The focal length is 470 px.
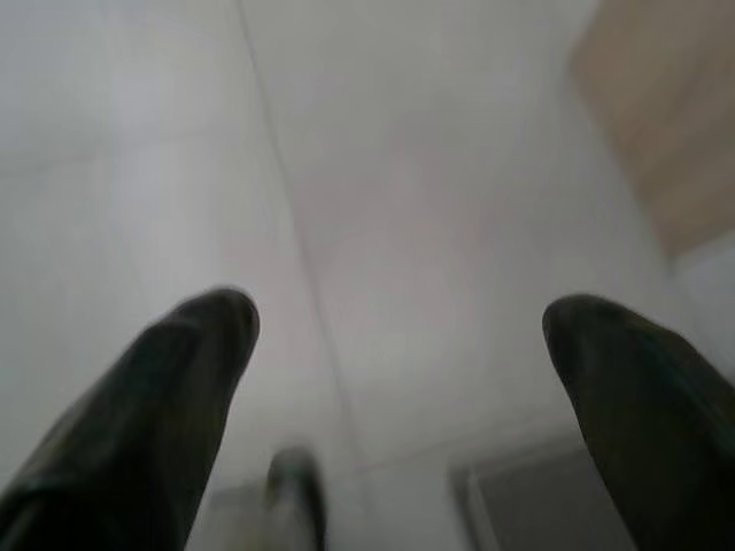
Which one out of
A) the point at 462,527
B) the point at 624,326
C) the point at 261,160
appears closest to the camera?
the point at 624,326

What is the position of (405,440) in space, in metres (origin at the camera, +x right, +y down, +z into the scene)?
(0.050, 0.230, 0.632)

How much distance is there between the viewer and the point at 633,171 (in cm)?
82.6

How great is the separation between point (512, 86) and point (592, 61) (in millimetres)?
136

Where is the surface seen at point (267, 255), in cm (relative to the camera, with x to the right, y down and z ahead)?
(-15.5, -2.5, 70.9)

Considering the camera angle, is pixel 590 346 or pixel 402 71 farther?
pixel 402 71

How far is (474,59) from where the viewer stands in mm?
863

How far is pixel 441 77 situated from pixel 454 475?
67.0 centimetres

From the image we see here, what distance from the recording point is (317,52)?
33.13 inches

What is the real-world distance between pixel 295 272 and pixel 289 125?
267mm

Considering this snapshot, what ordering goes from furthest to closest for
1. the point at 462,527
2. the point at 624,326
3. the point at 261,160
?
the point at 261,160 → the point at 462,527 → the point at 624,326

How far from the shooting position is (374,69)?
842 millimetres

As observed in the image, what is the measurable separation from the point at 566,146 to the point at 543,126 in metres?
0.055

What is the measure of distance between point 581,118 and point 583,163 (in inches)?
3.42

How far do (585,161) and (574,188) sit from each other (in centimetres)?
5.9

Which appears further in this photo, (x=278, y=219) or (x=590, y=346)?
(x=278, y=219)

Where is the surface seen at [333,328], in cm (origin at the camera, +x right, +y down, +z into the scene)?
(-5.1, 8.3, 67.5)

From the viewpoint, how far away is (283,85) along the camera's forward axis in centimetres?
81.6

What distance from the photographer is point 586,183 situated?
0.842 meters

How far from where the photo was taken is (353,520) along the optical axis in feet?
1.960

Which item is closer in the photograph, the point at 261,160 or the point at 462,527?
the point at 462,527

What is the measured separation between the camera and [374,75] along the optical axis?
0.838 metres

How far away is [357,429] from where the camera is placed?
0.634 metres
